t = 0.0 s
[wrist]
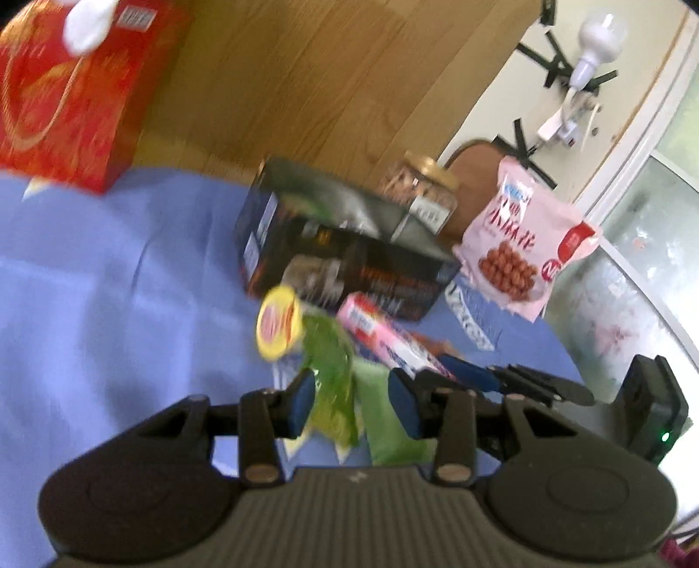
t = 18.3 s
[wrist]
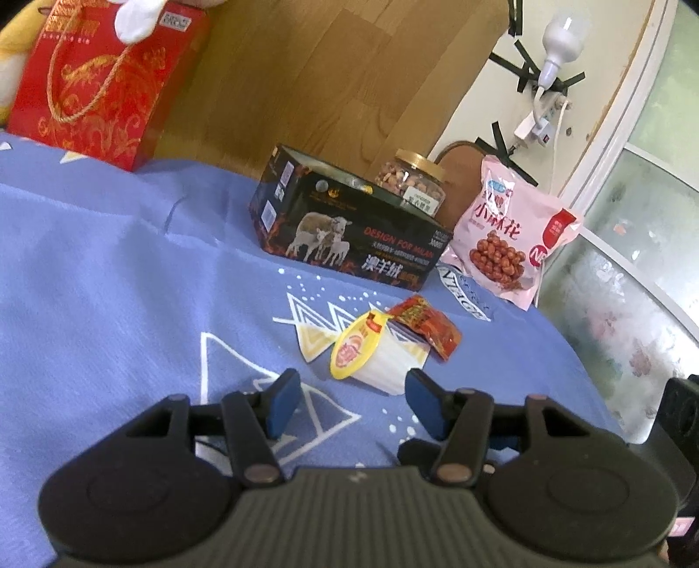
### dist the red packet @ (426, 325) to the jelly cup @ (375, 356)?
12.4 cm

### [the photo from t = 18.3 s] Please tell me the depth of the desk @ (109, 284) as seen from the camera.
14.6 cm

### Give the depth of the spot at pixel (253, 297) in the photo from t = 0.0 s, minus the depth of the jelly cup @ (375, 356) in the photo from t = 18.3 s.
7.1 cm

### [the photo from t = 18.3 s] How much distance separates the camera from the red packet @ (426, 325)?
29.4 cm

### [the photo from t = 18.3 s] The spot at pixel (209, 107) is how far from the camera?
36.5 cm

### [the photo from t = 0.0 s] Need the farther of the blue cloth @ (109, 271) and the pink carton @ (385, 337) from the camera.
The pink carton

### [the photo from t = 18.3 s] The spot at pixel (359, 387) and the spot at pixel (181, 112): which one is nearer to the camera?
The spot at pixel (359, 387)

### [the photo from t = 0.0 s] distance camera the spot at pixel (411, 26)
30.5 cm

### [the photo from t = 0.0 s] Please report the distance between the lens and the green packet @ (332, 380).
20.3 cm

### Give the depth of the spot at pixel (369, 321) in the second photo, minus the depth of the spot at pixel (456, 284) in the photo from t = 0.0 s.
-30.0 cm

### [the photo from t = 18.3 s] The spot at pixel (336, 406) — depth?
17.3 cm

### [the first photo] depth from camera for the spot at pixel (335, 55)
32.1 cm

